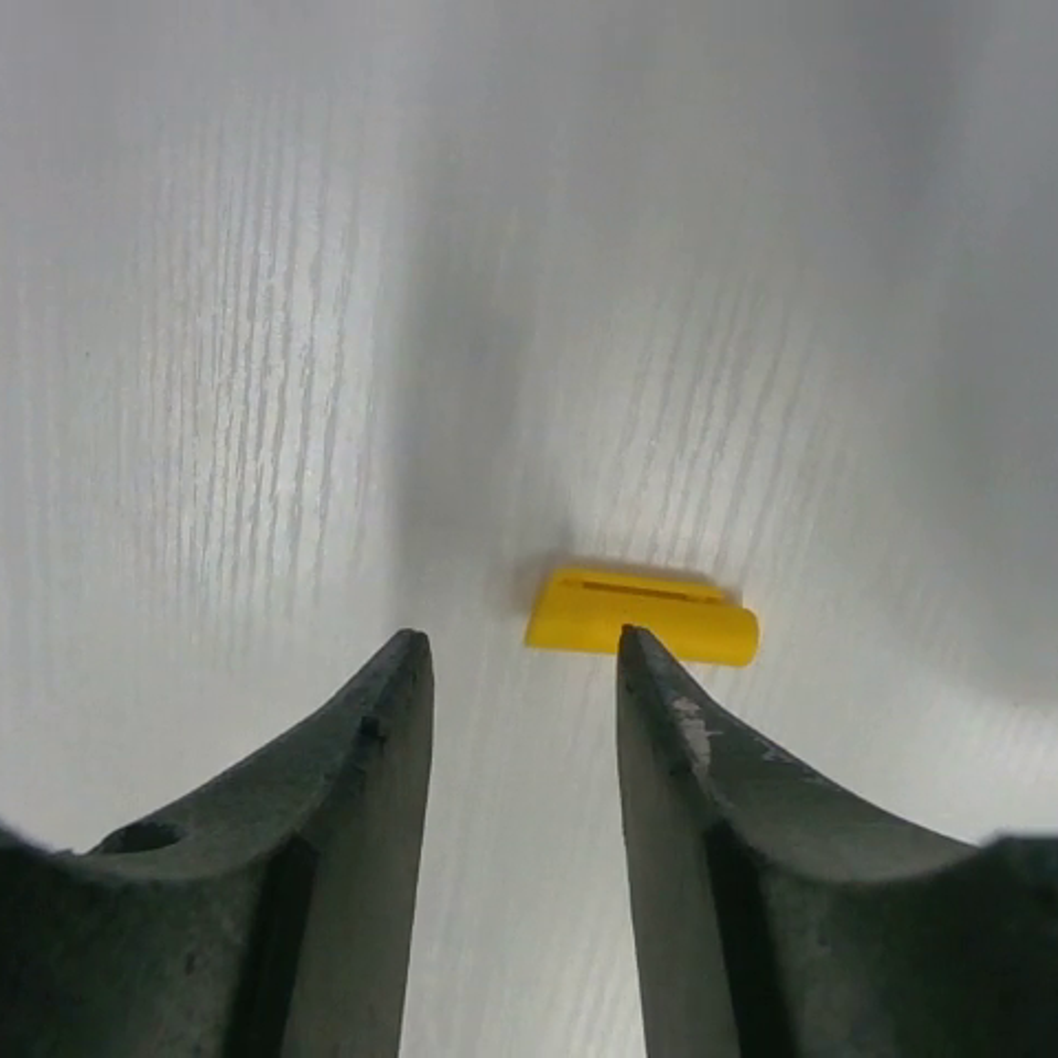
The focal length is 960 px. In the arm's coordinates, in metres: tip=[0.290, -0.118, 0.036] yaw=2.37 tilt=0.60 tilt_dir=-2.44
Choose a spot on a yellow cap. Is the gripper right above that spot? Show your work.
Yellow cap: at (591, 600)
Spot straight below the gripper: (512, 590)
Offset right in the image ≈ 0.014 m
Offset up in the image ≈ -0.002 m
Image right, in the arm's axes = (cos(yaw), sin(yaw)) = (cos(2.37), sin(2.37)) = (-0.717, 0.697)
Image up, in the arm's axes = (-sin(yaw), cos(yaw)) = (-0.697, -0.717)
Move = offset right × image right + offset up × image up = 0.014 × (-0.717, 0.697) + (-0.002) × (-0.697, -0.717) = (-0.009, 0.011) m
Goal = tip + move = (0.290, -0.118) + (-0.009, 0.011) = (0.281, -0.107) m
Length of the move = √((-0.009)² + 0.011²) = 0.014 m
Lined up (within 0.02 m)? 0.014 < 0.02, so yes
